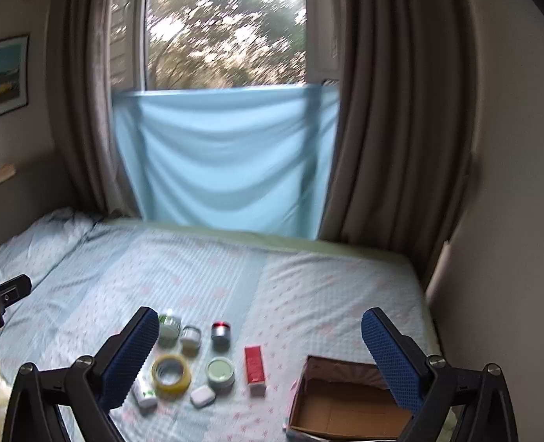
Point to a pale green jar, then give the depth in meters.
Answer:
[220, 372], 0.479 meters

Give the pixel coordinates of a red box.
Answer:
[255,368]

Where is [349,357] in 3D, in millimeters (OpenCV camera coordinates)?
(209, 352, 536)

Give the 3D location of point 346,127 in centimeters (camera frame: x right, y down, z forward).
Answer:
(27.4, -34.7, 81.2)

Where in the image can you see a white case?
(202,396)

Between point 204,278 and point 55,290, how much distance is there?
2.200 ft

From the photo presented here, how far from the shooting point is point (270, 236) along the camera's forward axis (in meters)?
1.004

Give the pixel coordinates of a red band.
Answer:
(221, 333)

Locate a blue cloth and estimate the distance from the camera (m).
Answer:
(227, 154), 1.120 m

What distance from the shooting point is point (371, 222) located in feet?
3.138

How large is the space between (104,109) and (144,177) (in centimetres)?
48.8

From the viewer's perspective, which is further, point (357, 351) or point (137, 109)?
point (137, 109)

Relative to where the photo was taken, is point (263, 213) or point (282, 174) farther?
point (263, 213)

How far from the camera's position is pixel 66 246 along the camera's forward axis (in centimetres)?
82.3

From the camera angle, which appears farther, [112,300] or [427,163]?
[427,163]

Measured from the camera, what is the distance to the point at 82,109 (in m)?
0.836

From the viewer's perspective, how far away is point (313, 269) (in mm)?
835

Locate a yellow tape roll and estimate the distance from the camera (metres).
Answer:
[171, 374], 0.479 metres

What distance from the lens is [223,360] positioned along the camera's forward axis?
51.3 centimetres

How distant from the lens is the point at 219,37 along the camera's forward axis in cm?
90.3

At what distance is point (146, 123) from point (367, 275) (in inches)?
50.39

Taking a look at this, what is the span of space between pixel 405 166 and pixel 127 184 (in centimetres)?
139.0

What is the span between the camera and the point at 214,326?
59.0cm
